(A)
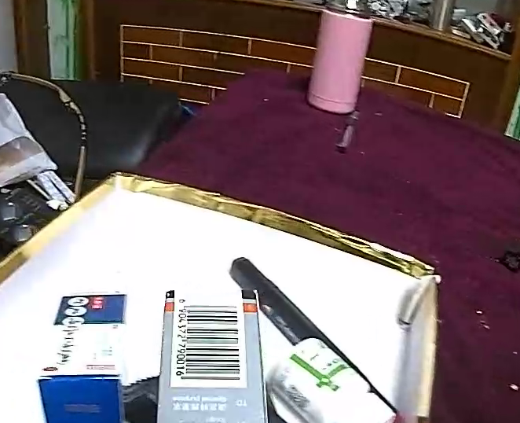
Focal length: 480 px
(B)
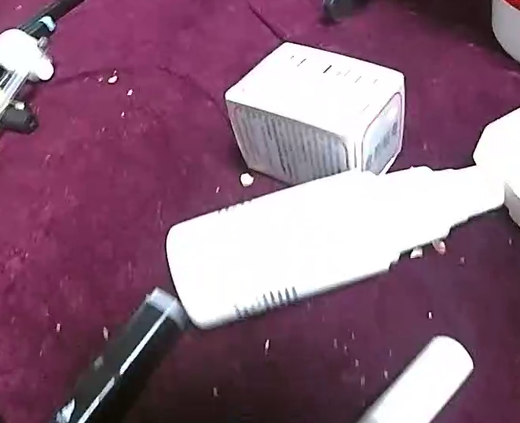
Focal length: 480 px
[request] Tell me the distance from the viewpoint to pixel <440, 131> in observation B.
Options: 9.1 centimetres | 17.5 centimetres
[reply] 17.5 centimetres
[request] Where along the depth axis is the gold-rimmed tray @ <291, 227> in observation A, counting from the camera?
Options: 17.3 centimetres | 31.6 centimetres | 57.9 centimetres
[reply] 31.6 centimetres
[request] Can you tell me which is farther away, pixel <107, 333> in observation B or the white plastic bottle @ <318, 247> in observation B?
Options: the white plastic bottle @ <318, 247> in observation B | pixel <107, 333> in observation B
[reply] pixel <107, 333> in observation B
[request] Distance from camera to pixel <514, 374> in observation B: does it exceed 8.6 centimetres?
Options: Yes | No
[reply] Yes
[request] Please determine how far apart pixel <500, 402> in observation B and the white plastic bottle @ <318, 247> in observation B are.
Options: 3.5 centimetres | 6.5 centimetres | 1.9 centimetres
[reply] 6.5 centimetres
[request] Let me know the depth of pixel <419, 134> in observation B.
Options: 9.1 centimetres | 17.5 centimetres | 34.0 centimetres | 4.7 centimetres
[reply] 17.5 centimetres
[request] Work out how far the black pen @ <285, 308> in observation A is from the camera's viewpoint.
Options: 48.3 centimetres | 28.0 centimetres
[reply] 28.0 centimetres
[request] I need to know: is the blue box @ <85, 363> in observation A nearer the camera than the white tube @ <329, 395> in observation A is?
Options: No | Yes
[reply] Yes
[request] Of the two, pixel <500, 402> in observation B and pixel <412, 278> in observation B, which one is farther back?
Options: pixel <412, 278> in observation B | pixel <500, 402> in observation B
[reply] pixel <412, 278> in observation B
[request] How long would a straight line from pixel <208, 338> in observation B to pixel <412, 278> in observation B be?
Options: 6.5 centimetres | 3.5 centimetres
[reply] 6.5 centimetres
